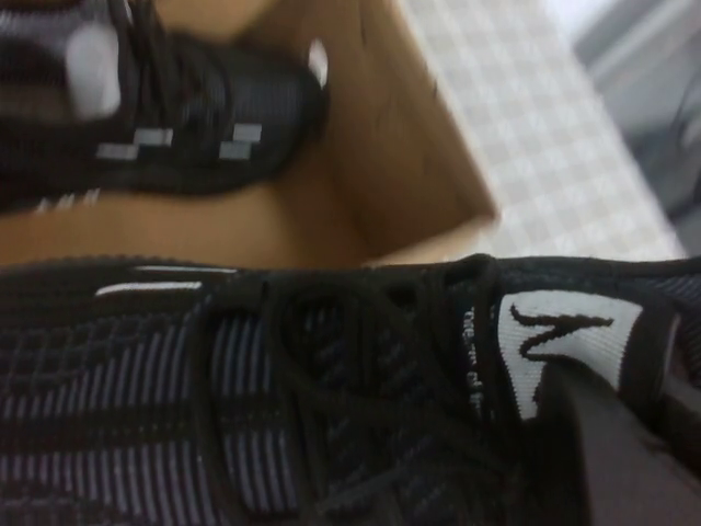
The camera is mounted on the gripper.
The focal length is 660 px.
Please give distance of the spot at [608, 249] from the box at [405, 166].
about 29.1 centimeters
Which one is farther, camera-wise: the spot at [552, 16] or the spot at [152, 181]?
the spot at [552, 16]
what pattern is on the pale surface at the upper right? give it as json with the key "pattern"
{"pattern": "checked"}
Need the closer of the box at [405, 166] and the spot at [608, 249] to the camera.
the box at [405, 166]
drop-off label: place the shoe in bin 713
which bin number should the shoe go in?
bin 713
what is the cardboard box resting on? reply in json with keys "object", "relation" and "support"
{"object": "cardboard box", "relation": "on", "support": "checked surface"}
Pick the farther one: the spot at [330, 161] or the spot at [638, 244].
the spot at [638, 244]
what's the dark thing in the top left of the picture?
a black shoe
